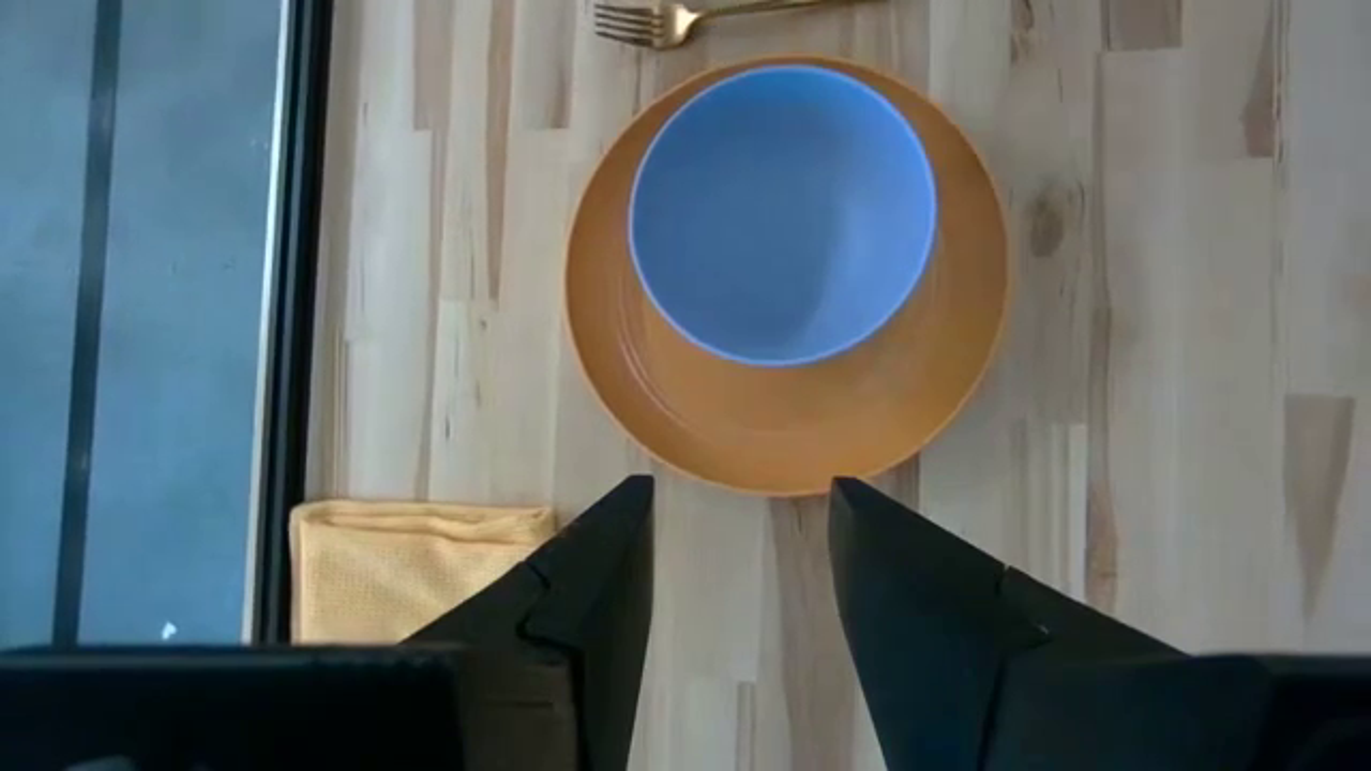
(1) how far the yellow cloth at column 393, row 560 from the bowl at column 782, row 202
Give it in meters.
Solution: ~0.326 meters
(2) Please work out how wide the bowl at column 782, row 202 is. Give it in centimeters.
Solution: I'd put it at 14.9 centimeters.
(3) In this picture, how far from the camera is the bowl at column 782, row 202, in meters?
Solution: About 0.386 meters from the camera.
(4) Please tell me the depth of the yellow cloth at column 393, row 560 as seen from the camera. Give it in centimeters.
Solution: Somewhere near 44.0 centimeters.
